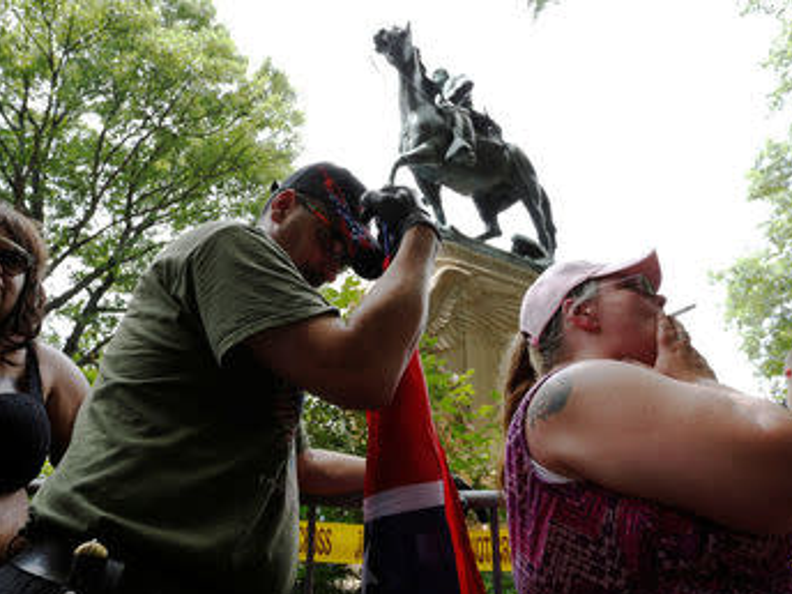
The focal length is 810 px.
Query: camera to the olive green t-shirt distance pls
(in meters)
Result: 1.10 m
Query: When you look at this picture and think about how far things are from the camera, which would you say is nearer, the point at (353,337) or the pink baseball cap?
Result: the point at (353,337)
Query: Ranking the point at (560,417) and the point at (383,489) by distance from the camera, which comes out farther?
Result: the point at (383,489)
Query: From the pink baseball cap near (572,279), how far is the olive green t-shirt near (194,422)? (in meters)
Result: 0.71 m
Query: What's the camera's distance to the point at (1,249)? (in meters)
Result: 1.50 m
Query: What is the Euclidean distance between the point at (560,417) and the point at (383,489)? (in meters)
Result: 0.35 m
